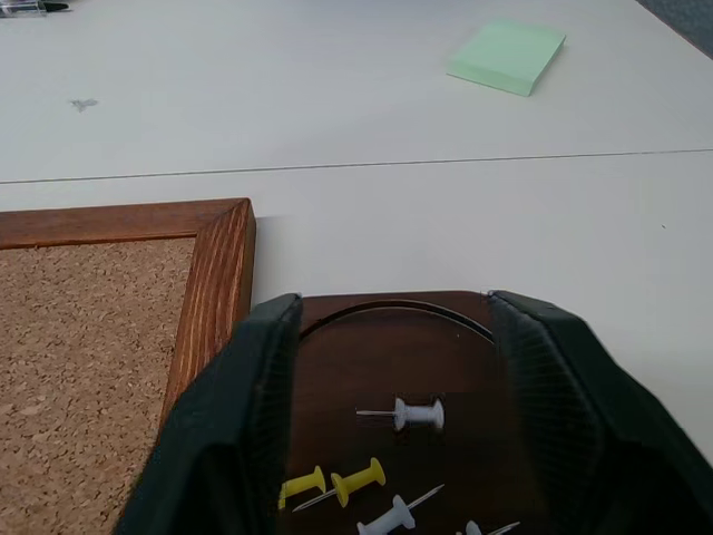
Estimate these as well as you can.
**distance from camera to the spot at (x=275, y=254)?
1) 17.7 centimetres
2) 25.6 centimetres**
1

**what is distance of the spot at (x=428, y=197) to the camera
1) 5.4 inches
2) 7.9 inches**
2

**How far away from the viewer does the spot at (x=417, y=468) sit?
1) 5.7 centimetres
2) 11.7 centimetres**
2

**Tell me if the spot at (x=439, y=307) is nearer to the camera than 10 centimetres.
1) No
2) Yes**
1

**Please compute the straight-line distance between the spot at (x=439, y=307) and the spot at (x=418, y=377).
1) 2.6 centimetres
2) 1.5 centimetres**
1

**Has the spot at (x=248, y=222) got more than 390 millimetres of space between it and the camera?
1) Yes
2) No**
2

